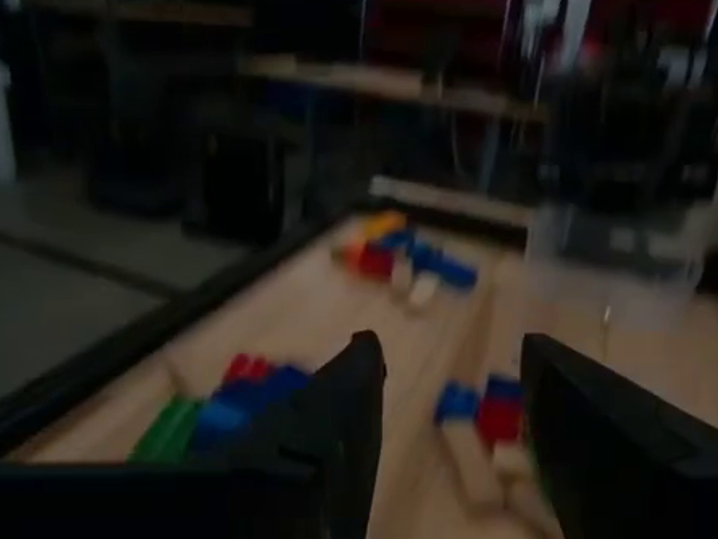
### What is the distance between the surface at (320, 423) and the surface at (426, 79), measured point to point?
about 329.9 cm

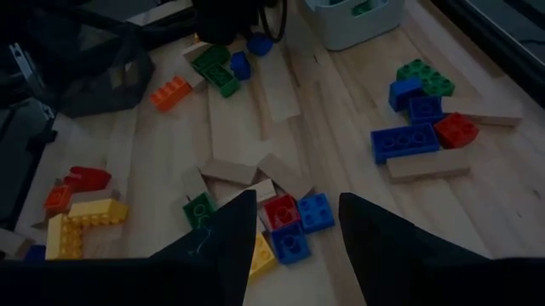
### What is the distance between the surface at (329, 41) and the surface at (82, 224), measured point to point?
about 44.2 cm

